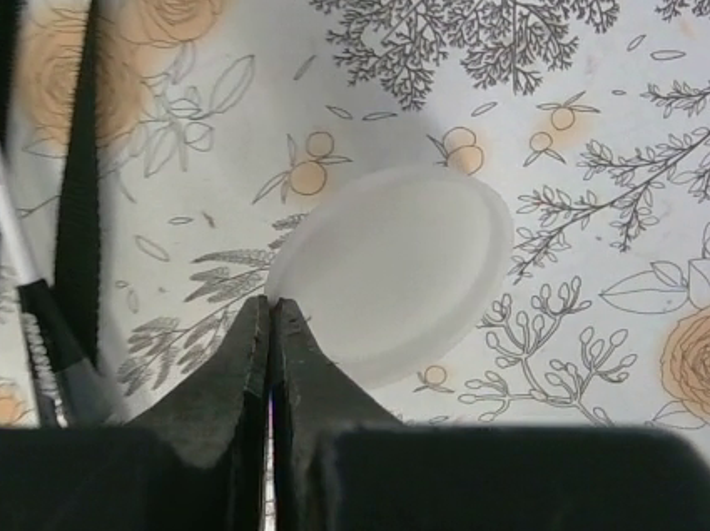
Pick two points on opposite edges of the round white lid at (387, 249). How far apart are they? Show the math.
Actual size ≈ 6.0 cm
Opposite edges: (333, 197), (469, 329)
Size in the image = √((469 − 333)² + (329 − 197)²) = 190 px
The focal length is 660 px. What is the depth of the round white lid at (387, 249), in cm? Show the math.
Depth = focal length × actual size ÷ size in the image = 660 × 6.0 ÷ 190 = 20.8 cm
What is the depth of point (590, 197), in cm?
19.6
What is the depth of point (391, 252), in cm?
20.1
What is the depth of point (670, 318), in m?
0.20
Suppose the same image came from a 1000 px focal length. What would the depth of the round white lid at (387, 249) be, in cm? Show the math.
Depth = focal length × actual size ÷ size in the image = 1000 × 6.0 ÷ 190 = 31.6 cm
